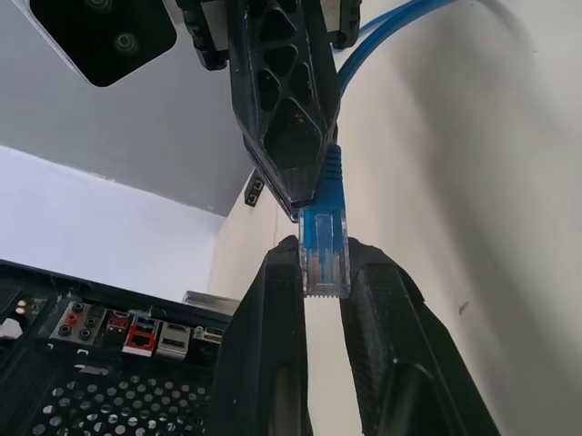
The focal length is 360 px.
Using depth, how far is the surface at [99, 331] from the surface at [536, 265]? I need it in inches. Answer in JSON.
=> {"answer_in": 9.8}
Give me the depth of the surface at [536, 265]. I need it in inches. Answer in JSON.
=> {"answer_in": 5.3}
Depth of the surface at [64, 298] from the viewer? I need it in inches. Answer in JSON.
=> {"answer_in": 9.6}
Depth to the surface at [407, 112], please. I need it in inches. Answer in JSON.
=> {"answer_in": 9.7}
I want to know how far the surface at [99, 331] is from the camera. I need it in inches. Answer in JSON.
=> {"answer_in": 9.2}
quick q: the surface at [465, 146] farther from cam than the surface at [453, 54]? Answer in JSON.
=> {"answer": false}
